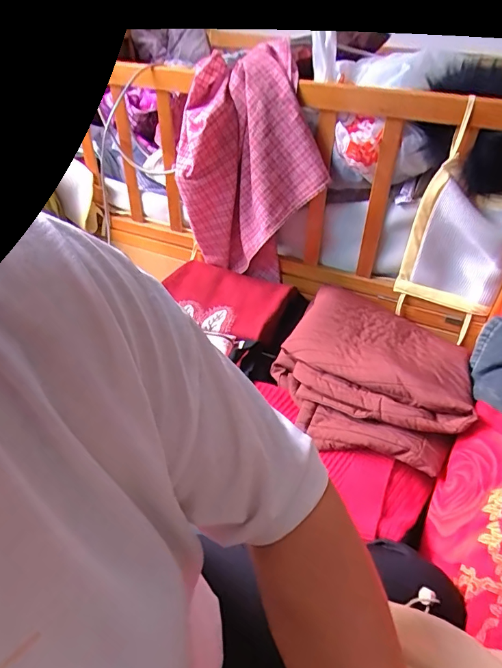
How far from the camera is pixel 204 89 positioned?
2.309 ft

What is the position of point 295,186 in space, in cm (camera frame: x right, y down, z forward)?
(7.4, -24.6, 73.7)

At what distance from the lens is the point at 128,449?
0.713ft

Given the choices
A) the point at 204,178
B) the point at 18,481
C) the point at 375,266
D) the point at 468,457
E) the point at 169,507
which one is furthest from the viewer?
the point at 375,266

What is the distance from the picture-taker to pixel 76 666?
0.192m

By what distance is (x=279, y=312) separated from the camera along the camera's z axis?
2.741 ft

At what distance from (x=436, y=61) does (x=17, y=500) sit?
2.496 feet

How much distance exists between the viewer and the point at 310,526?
1.046ft

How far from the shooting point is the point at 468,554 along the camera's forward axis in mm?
502

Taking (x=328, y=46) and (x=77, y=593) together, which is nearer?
(x=77, y=593)

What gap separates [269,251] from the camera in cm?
89.4

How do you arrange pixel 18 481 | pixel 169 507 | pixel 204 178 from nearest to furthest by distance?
pixel 18 481 < pixel 169 507 < pixel 204 178

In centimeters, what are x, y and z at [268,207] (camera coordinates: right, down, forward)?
(2.9, -21.3, 74.2)

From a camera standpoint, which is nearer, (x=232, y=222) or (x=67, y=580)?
(x=67, y=580)

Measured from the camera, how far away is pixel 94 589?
201mm

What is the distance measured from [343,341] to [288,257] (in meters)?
0.293

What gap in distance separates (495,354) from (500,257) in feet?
0.519

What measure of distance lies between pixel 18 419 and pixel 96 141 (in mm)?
974

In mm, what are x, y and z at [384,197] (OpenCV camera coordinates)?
(226, -232, 748)

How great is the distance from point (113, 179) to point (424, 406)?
0.791m

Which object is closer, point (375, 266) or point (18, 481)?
point (18, 481)

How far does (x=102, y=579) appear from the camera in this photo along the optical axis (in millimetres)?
203

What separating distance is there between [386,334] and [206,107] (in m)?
0.463
